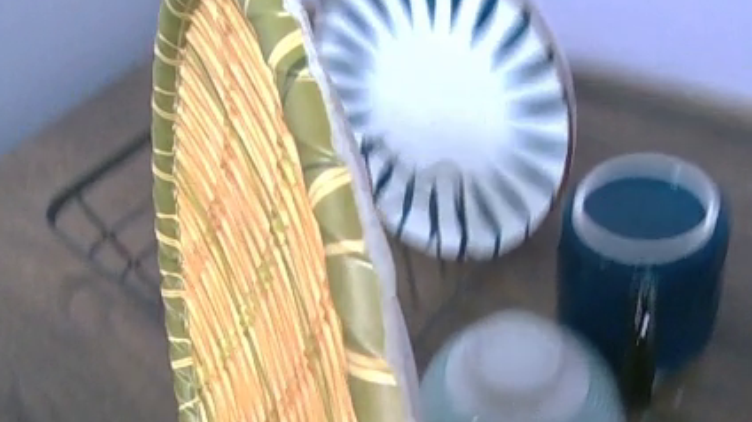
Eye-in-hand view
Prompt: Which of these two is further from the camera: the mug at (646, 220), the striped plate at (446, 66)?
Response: The striped plate is further away.

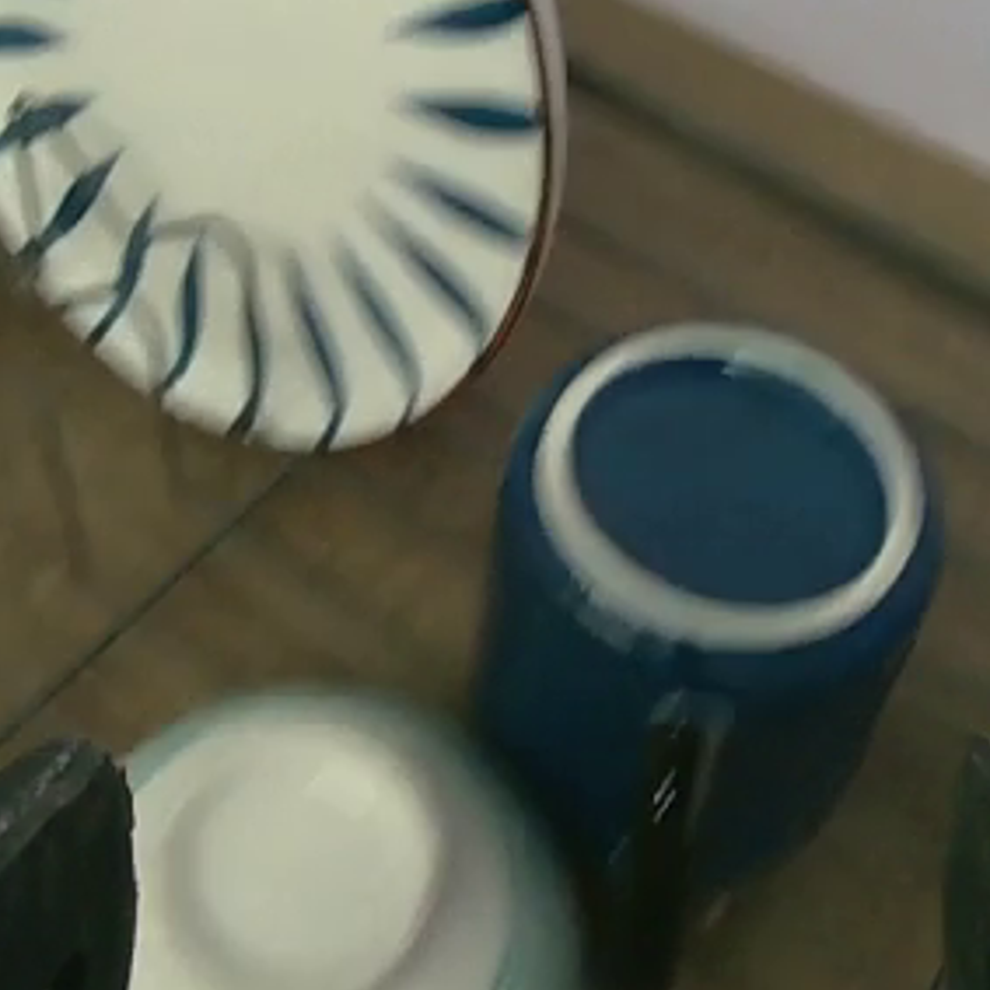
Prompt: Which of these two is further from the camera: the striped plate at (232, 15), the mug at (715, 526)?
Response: The striped plate is further away.

